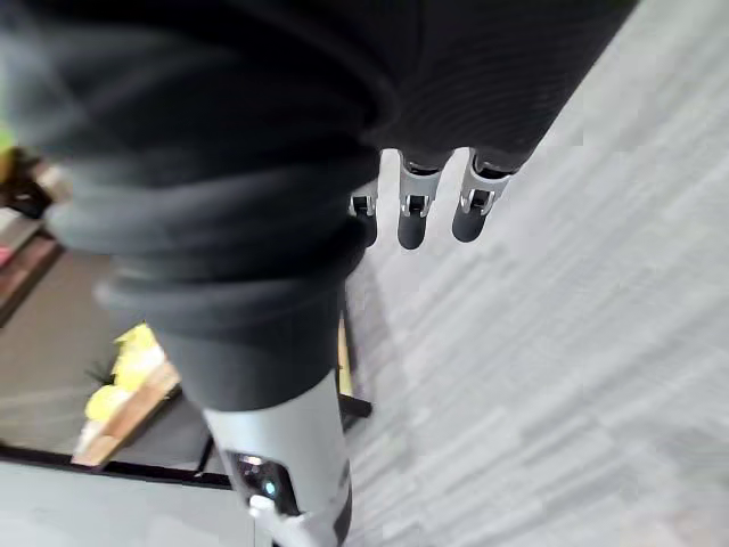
Report the depth value at the surface at x=522, y=511. Give it in millimeters.
Answer:
Around 636 millimetres.
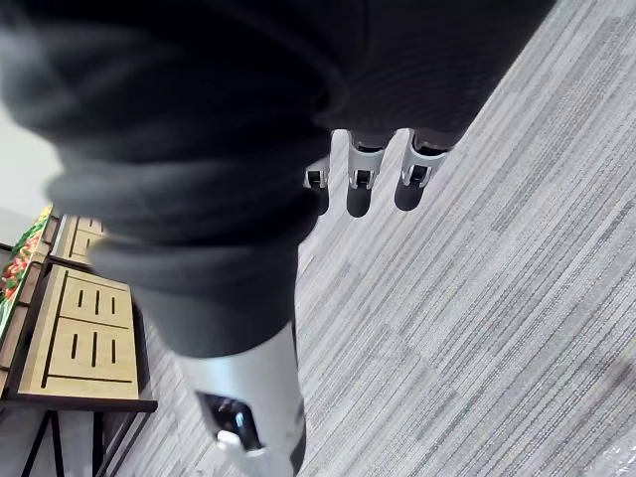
Report the depth value at the surface at x=440, y=190. Give it in millimeters.
Answer:
Around 749 millimetres.
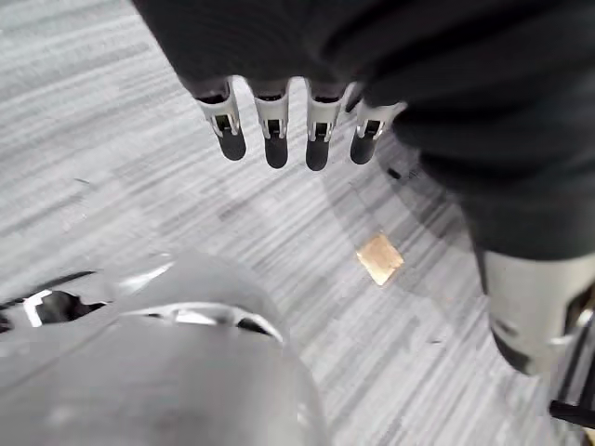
Report the depth value at the surface at x=101, y=241. Give it in millimeters.
Answer:
Around 527 millimetres.
